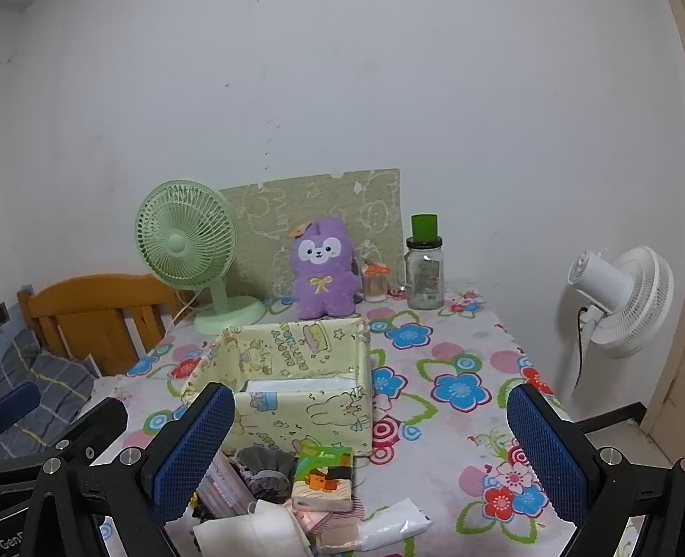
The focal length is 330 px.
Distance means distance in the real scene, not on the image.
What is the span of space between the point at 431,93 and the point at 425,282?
429mm

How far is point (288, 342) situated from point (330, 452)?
174 millimetres

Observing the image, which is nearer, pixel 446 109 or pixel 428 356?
pixel 428 356

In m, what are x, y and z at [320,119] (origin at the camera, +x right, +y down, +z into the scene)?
(-0.056, -0.356, 0.671)

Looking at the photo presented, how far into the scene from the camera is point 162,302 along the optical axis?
31.55 inches

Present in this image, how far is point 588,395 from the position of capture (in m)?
0.862

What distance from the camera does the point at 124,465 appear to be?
59mm

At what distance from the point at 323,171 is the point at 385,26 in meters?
0.388

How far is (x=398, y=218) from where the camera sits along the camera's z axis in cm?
73.1

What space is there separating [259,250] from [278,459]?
1.858ft

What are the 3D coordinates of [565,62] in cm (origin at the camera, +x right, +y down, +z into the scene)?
(55.5, -57.5, 55.5)

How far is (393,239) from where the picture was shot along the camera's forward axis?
0.747 metres

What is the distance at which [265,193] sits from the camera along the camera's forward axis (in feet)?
2.404

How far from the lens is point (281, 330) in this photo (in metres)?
0.427

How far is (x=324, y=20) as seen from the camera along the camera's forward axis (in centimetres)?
58.6

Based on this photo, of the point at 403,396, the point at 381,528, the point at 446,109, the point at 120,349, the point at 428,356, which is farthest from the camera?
the point at 120,349

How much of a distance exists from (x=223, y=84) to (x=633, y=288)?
1070 millimetres

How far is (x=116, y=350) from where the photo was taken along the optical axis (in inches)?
34.53

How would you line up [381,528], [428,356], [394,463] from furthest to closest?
1. [428,356]
2. [394,463]
3. [381,528]

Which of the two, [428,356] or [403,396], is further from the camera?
[428,356]

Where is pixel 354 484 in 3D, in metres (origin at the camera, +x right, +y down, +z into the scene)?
(0.008, 0.205, 0.278)

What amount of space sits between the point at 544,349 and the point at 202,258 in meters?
0.917
